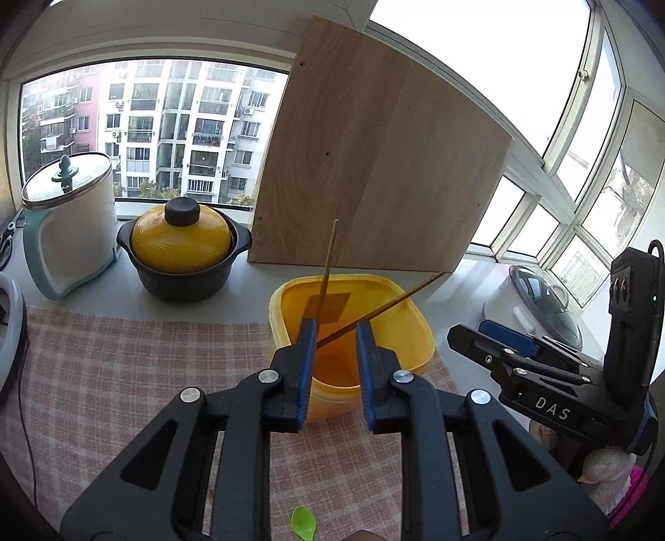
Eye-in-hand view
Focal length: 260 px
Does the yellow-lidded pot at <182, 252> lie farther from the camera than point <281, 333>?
Yes.

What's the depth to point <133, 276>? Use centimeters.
30.4 cm.

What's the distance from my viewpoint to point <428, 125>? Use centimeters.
38.9 cm.

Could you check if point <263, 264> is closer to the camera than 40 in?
Yes.

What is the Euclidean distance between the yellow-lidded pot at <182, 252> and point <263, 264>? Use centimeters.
18.0 cm.

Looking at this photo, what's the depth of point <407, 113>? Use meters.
0.366 m.

